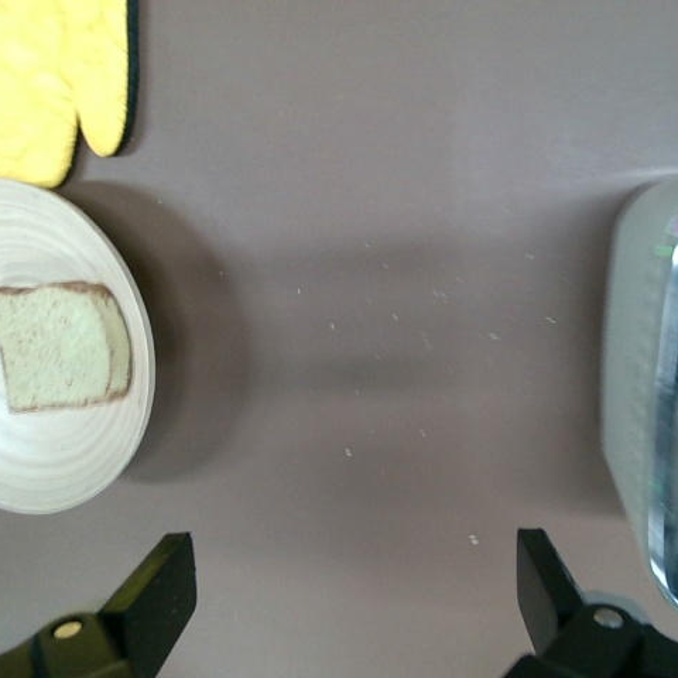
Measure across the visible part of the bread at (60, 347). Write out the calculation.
Actual span ≈ 12.1 cm
Edges: (54, 283), (66, 407)
Span in the image = √((66 − 54)² + (407 − 283)²) = 125 px
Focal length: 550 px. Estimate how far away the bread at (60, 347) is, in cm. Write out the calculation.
Distance = focal length × actual span / span in the image = 550 × 12.1 / 125 = 53.2 cm
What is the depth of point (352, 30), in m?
0.43
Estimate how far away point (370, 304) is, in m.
0.48
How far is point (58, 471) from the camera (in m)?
0.55
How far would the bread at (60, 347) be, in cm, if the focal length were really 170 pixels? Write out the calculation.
Distance = focal length × actual span / span in the image = 170 × 12.1 / 125 = 16.5 cm
